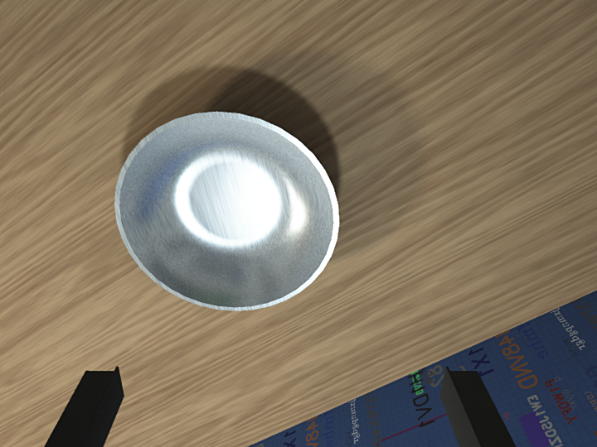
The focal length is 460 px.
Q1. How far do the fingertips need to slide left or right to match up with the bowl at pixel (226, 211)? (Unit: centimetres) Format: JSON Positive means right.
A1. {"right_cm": -4.0}

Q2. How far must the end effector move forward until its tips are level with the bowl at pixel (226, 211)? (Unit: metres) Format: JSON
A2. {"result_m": 0.190}

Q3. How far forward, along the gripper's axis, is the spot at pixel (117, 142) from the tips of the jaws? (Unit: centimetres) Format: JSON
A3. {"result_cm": 19.5}

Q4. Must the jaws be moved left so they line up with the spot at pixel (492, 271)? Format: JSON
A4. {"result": false}

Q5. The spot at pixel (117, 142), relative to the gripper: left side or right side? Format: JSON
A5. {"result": "left"}

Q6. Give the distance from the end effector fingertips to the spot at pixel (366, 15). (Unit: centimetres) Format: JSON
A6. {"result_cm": 20.9}

